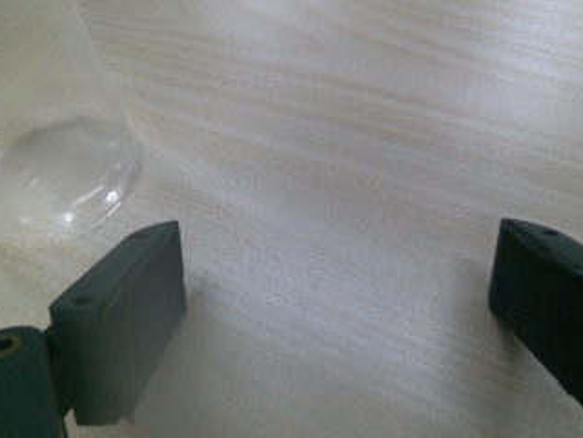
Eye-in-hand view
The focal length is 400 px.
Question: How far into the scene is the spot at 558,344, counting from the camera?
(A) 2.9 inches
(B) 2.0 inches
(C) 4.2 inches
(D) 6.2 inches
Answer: A

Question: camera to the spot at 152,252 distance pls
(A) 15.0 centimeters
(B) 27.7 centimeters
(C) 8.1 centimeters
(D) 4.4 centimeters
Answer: C

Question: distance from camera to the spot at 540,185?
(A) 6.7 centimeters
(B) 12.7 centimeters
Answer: B

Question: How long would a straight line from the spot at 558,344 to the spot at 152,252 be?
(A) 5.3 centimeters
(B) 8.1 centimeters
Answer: B

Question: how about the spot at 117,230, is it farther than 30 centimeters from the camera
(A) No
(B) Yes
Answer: A

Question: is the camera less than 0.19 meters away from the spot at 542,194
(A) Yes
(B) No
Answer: A

